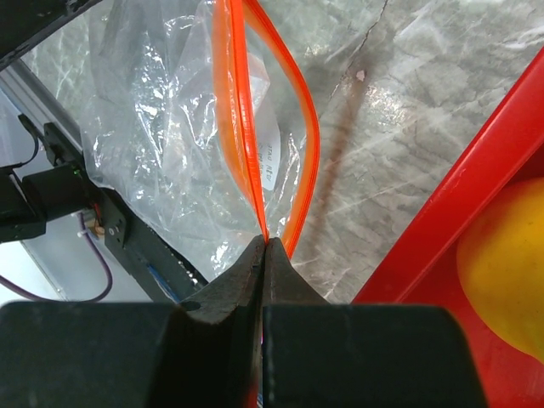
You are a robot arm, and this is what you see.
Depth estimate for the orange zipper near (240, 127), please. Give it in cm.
Its depth is about 14.7 centimetres.
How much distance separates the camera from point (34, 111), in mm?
Approximately 482 millimetres.
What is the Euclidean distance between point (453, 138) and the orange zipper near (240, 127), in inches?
~4.1 inches
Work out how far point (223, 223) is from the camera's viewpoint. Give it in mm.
Looks like 302 millimetres.
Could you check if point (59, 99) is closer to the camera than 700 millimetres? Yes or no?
yes
